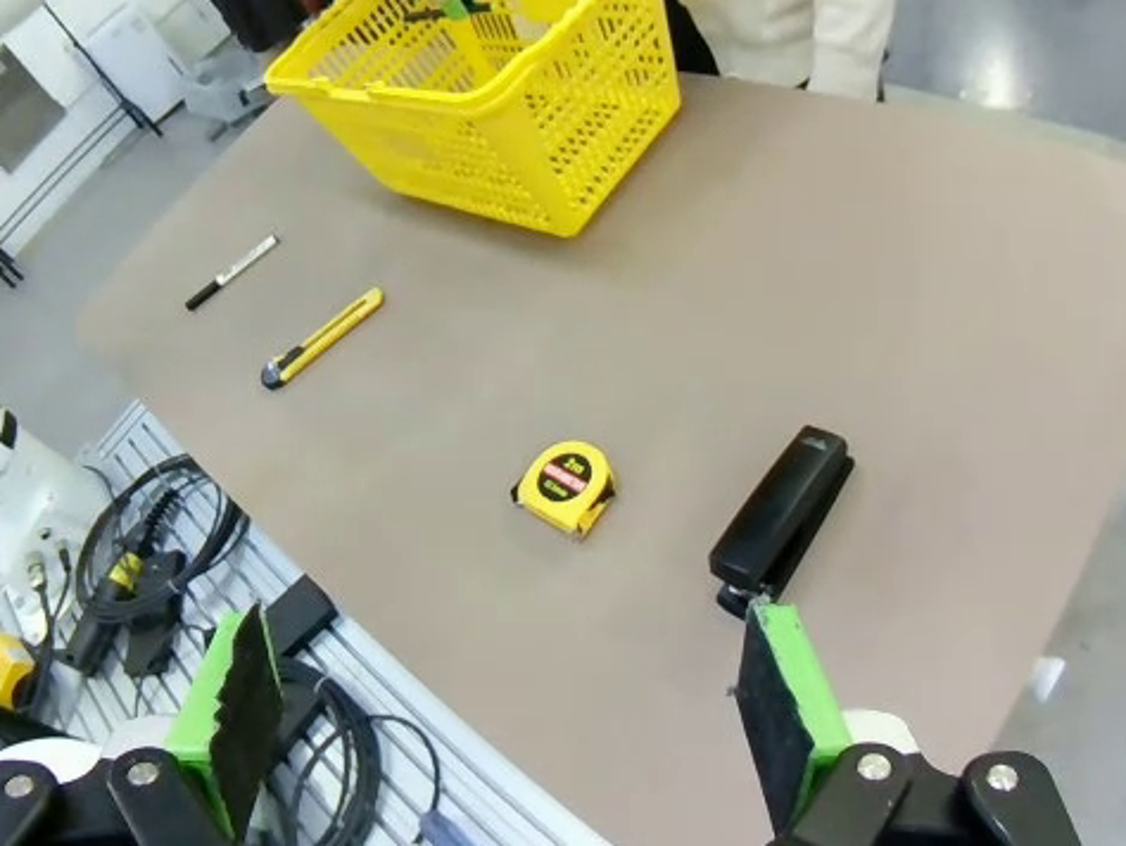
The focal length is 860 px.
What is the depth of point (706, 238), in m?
0.678
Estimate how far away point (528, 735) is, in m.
0.494
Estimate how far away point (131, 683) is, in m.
0.867
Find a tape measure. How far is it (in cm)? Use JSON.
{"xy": [568, 490], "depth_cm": 56.5}
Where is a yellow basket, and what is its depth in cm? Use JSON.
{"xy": [509, 112], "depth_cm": 61.3}
